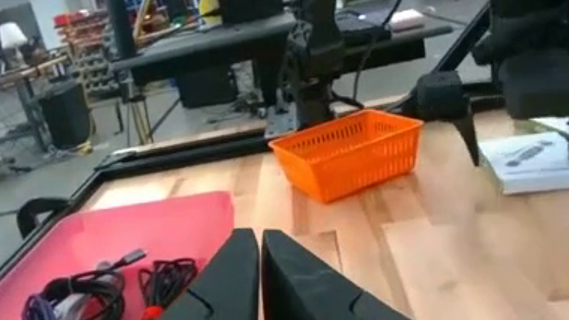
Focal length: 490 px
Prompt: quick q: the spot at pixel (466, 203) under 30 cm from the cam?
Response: no

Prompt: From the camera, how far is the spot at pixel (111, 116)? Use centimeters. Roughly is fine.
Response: Roughly 390 cm from the viewpoint.

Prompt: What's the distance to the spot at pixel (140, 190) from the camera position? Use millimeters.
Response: Depth: 638 mm.

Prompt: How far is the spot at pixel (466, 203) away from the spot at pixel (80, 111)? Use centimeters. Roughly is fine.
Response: Straight line: 348 cm.

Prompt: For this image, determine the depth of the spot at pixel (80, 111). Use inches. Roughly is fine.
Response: About 136 in.

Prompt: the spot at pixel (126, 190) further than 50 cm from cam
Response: yes

